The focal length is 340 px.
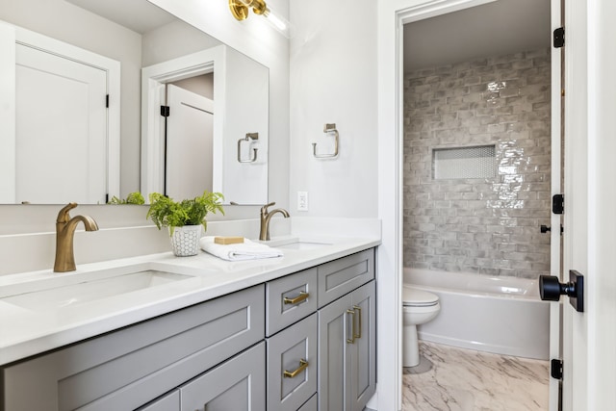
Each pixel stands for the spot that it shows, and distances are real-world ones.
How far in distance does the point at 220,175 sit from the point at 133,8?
75 centimetres

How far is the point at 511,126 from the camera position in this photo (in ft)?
10.6

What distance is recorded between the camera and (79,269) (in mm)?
1021

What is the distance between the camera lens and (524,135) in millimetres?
3178

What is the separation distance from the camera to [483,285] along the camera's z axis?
3303mm

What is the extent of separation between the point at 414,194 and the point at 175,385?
333cm

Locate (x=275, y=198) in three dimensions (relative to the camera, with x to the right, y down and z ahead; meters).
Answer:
(-0.19, -0.04, 2.06)

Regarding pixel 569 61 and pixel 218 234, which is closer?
pixel 569 61

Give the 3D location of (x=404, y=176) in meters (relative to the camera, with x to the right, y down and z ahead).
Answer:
(1.06, -0.32, 3.74)

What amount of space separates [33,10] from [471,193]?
346 centimetres

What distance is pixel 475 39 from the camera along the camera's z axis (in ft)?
9.65

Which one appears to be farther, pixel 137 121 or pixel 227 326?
pixel 137 121

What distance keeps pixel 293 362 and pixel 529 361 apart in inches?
89.4

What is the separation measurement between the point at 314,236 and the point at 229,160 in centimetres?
65

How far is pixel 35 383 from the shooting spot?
52 centimetres

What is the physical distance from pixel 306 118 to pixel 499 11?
168cm

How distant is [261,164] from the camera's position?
194 centimetres

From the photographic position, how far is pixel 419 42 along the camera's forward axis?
9.88ft

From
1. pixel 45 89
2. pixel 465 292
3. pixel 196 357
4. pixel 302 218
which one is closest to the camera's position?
pixel 196 357

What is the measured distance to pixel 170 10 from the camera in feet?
4.66

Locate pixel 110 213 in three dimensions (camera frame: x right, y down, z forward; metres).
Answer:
(-0.70, 0.03, 1.22)

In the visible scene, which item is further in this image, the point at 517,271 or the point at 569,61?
the point at 517,271

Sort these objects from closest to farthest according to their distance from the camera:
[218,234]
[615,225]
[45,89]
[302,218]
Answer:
[615,225]
[45,89]
[218,234]
[302,218]
